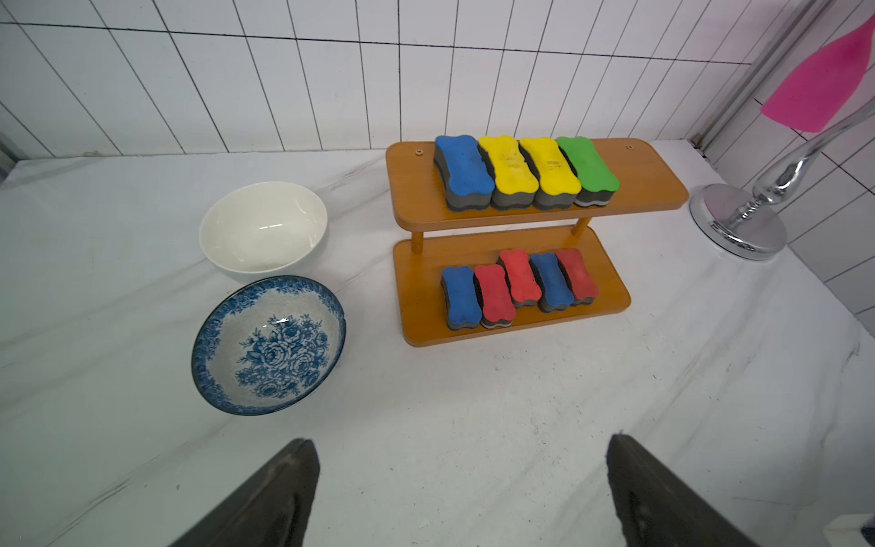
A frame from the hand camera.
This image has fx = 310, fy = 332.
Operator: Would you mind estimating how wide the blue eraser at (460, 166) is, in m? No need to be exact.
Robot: Somewhere near 0.04 m.
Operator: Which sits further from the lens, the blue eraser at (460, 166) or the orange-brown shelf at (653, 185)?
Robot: The more distant is the orange-brown shelf.
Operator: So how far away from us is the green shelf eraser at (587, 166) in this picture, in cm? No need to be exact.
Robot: I'd estimate 28 cm.
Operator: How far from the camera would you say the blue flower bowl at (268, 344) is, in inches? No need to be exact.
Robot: Somewhere near 12 in.
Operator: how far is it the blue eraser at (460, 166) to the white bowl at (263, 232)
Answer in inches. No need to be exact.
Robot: ~10 in
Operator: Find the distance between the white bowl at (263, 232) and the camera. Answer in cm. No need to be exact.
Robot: Approximately 36 cm.
